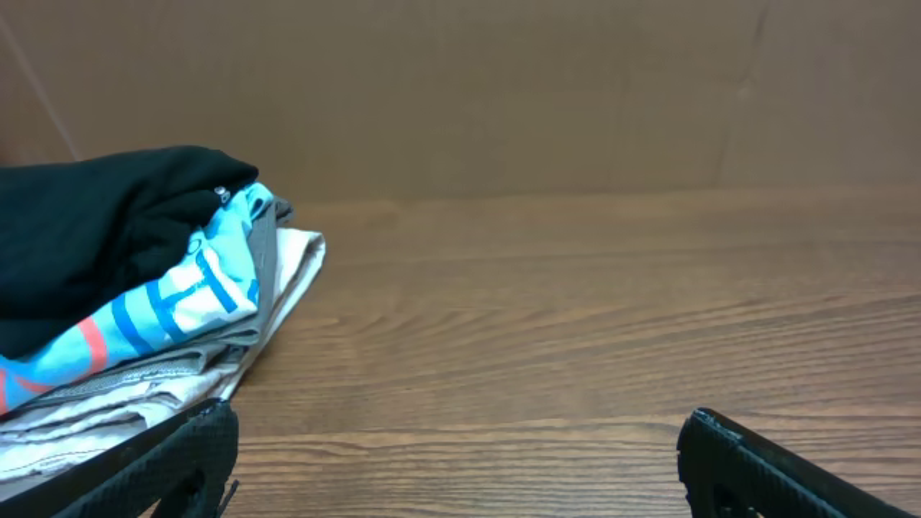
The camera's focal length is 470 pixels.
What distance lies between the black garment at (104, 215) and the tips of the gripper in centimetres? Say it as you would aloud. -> thirty centimetres
